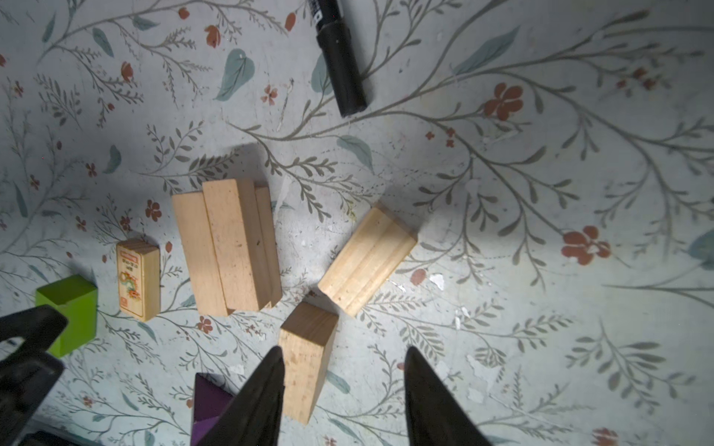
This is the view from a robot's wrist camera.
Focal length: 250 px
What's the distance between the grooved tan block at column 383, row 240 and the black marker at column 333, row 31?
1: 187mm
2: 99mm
2: 99mm
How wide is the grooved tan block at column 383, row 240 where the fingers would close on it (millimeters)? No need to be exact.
29mm
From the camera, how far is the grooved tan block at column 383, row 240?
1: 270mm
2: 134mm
2: 134mm
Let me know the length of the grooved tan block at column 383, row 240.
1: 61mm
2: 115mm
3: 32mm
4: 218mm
1: 61mm
